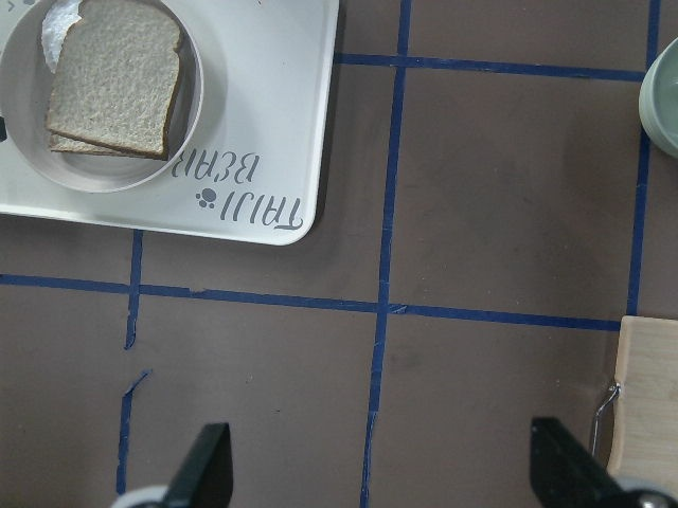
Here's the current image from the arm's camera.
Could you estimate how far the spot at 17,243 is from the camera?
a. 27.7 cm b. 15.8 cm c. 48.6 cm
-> c
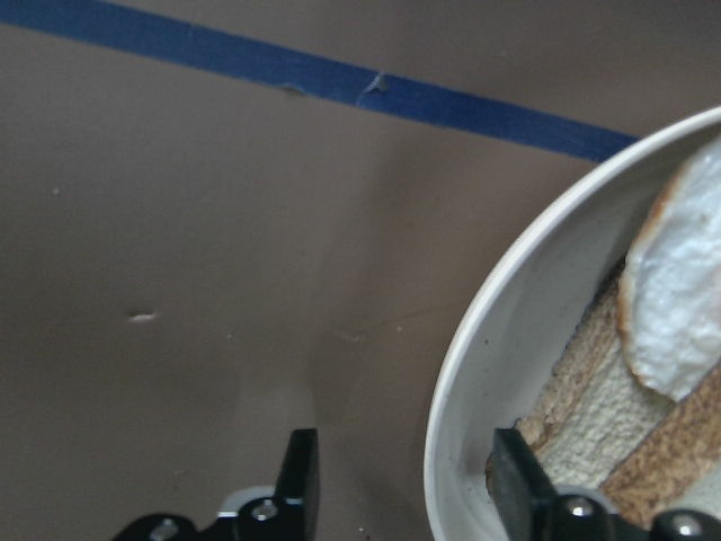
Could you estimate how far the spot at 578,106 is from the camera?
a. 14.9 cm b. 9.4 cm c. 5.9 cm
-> a
